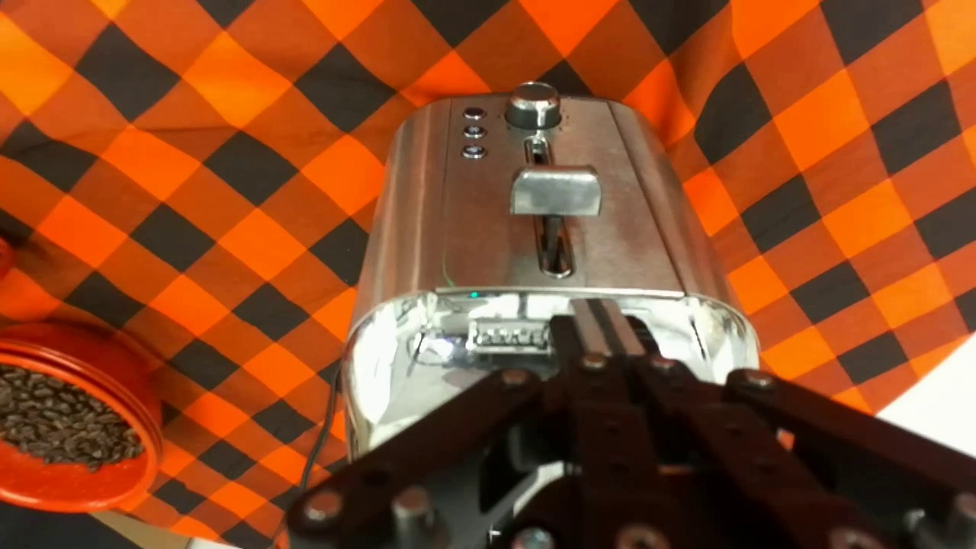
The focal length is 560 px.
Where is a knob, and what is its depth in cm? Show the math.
Position in the image: (534, 100)
Edge pixels: (507, 105), (559, 105)
Span in the image = 559 - 507 = 52 px
Actual span ~ 2.4 cm
Depth = focal length * actual span / span in the image = 560 * 2.4 / 52 = 25.8 cm
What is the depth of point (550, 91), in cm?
26.3
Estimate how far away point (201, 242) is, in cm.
36.7
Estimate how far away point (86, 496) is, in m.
0.431
